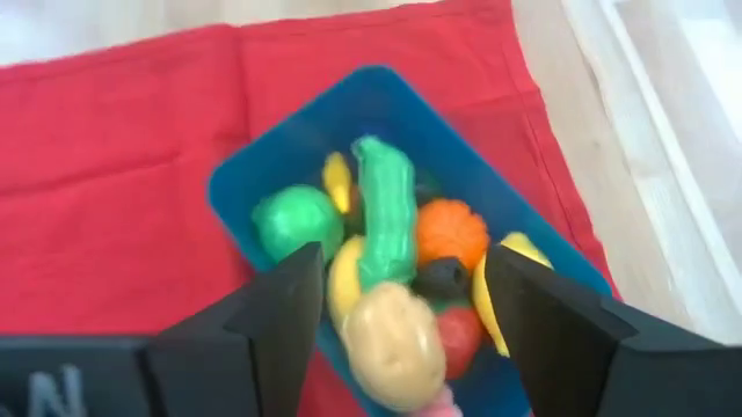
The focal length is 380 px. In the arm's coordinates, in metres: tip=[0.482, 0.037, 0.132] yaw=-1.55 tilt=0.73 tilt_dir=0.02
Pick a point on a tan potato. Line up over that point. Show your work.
Tan potato: pixel (390, 336)
Spot straight below the gripper: (391, 300)
Error right in the image: about 0.000 m
Error up in the image: about -0.015 m
Image right, in the arm's axes = (cos(yaw), sin(yaw)) = (cos(-1.55), sin(-1.55)) = (0.021, -1.000)
Image up, in the arm's axes = (-sin(yaw), cos(yaw)) = (1.000, 0.021)
Move = error right * image right + error up * image up = 0.000 * (0.021, -1.000) + (-0.015) * (1.000, 0.021) = (-0.015, 0.000) m
New position = tip + move = (0.482, 0.037) + (-0.015, 0.000) = (0.467, 0.037) m
Distance to move = sqrt((-0.015)^2 + 0.000^2) = 0.015 m
Lined up before moving (within 0.02 m)? 0.015 < 0.02, so yes
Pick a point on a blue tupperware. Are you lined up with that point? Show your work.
Blue tupperware: pixel (372, 104)
Spot straight below the gripper: (391, 300)
Error right in the image: about -0.009 m
Error up in the image: about 0.120 m
Image right, in the arm's axes = (cos(yaw), sin(yaw)) = (cos(-1.55), sin(-1.55)) = (0.021, -1.000)
Image up, in the arm's axes = (-sin(yaw), cos(yaw)) = (1.000, 0.021)
Move = error right * image right + error up * image up = -0.009 * (0.021, -1.000) + 0.120 * (1.000, 0.021) = (0.120, 0.012) m
New position = tip + move = (0.482, 0.037) + (0.120, 0.012) = (0.602, 0.049) m
Distance to move = sqrt(0.120^2 + 0.012^2) = 0.121 m
Lined up (within 0.02 m)? 0.121 >= 0.02, so no
